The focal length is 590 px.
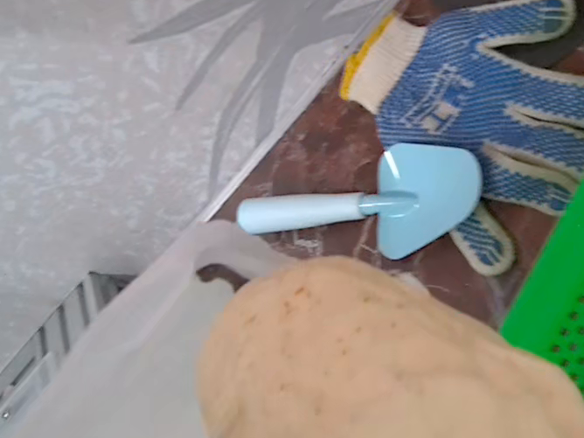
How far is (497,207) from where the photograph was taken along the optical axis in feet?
1.147

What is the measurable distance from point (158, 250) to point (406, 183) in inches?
13.06

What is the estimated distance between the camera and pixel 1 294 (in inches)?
24.23

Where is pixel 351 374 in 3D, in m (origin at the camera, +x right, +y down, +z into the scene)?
(0.009, 0.020, 0.085)

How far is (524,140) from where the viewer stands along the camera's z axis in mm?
339

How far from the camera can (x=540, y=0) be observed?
345 millimetres

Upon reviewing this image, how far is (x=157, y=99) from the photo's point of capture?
1.732 feet

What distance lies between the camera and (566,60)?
338mm

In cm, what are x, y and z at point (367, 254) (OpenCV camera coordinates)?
(5.5, 2.2, 40.9)

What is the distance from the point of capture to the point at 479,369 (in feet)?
0.274

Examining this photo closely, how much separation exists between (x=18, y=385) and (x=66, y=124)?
26.9cm

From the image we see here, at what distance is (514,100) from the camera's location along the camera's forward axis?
349 mm

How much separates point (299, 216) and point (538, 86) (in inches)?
7.51

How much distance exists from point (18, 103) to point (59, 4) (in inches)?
3.29

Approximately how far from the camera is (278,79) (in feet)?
1.815

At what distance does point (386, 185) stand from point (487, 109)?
0.278 ft

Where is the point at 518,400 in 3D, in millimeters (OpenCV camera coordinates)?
(32, 24, 81)
